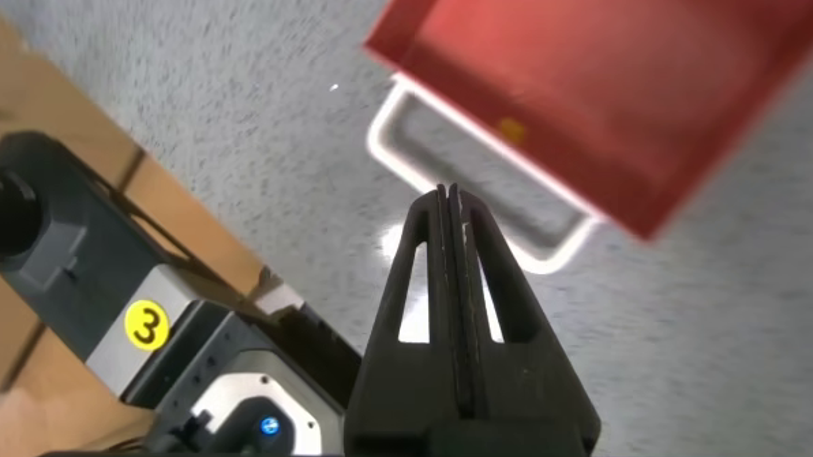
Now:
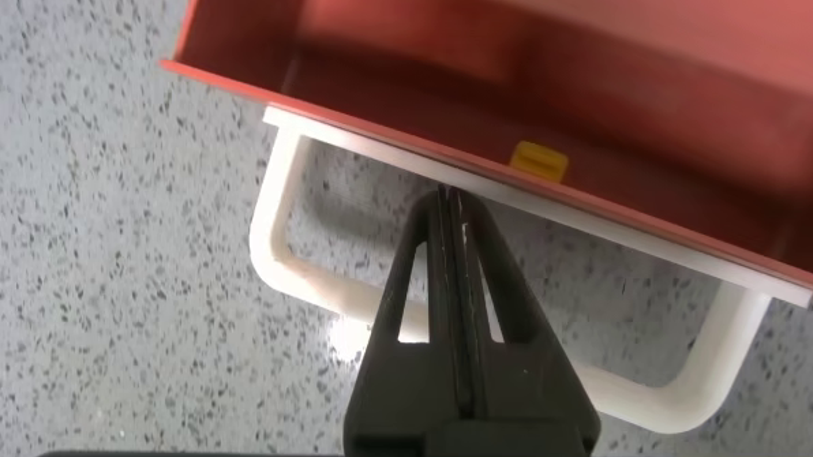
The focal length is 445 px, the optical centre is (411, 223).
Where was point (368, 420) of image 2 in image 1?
on the gripper
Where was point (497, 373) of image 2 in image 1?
on the gripper
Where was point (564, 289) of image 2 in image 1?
[629, 57]
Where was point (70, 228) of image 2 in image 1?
out of view
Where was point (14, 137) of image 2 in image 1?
out of view
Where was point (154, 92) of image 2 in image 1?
out of view
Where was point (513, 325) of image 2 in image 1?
on the gripper
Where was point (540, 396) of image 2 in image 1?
on the gripper
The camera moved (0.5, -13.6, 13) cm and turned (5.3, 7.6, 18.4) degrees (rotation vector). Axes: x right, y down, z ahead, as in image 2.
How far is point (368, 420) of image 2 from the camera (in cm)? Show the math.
Match in image 1: it moves with the camera, so can't triangulate
Depth ≈ 6.3 cm
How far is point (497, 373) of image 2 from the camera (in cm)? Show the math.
Match in image 1: it moves with the camera, so can't triangulate
Depth ≈ 6.9 cm
